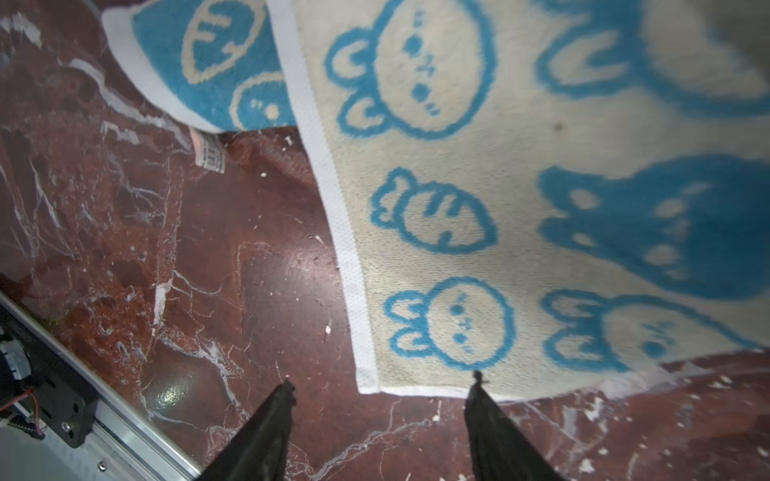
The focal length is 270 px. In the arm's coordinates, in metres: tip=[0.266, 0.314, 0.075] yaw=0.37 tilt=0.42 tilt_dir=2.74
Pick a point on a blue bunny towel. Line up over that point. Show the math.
Blue bunny towel: at (538, 144)
Where the gripper would land: (406, 316)
Error right in the picture: about 0.053 m
Error up in the picture: about 0.081 m
Picture right, in the arm's axes = (cos(yaw), sin(yaw)) = (cos(0.37), sin(0.37)) = (0.932, 0.362)
Picture up, in the arm's axes = (-sin(yaw), cos(yaw)) = (-0.362, 0.932)
Move = error right * picture right + error up * picture up = 0.053 * (0.932, 0.362) + 0.081 * (-0.362, 0.932) = (0.020, 0.095) m
Goal = tip + move = (0.266, 0.314) + (0.020, 0.095) = (0.286, 0.409) m
Length of the move = sqrt(0.020^2 + 0.095^2) = 0.097 m
Lined up before the move (within 0.02 m)? 0.097 >= 0.02, so no
